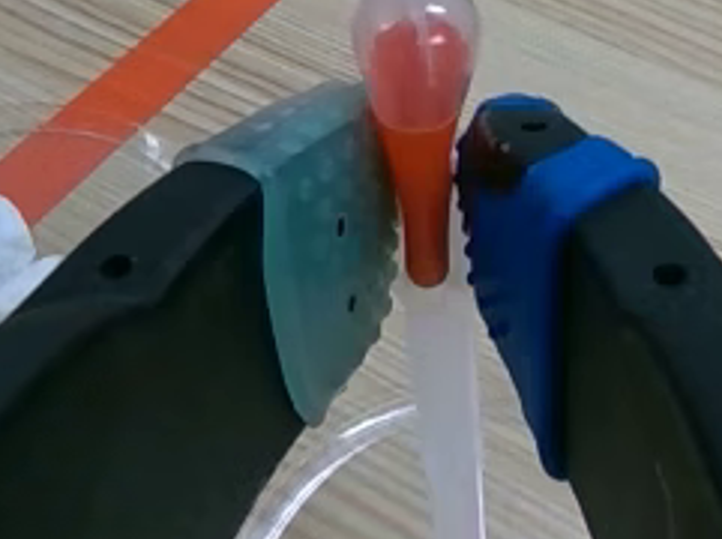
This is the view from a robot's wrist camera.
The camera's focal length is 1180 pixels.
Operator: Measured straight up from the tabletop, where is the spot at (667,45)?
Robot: About 0.0 cm.
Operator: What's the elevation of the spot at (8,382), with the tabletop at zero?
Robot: About 15.7 cm.
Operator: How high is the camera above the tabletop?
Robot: About 21.8 cm.
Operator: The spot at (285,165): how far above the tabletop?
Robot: About 14.6 cm.
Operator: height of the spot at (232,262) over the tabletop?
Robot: About 14.6 cm.
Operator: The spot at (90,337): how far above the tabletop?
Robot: About 15.5 cm.
